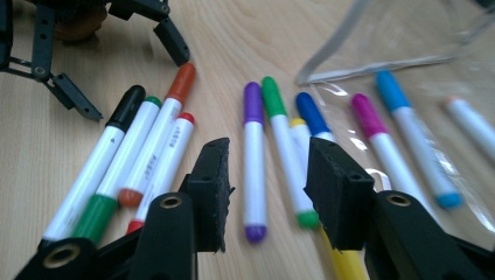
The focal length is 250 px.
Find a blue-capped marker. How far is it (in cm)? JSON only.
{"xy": [447, 195], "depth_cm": 18.7}
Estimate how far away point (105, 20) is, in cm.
27.4
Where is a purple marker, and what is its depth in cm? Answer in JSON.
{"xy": [255, 202], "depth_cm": 17.1}
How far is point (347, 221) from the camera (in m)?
0.075
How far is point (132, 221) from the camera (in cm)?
15.4
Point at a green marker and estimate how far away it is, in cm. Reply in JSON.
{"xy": [306, 215], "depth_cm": 16.9}
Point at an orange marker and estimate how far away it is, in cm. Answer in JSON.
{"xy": [133, 190], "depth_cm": 16.5}
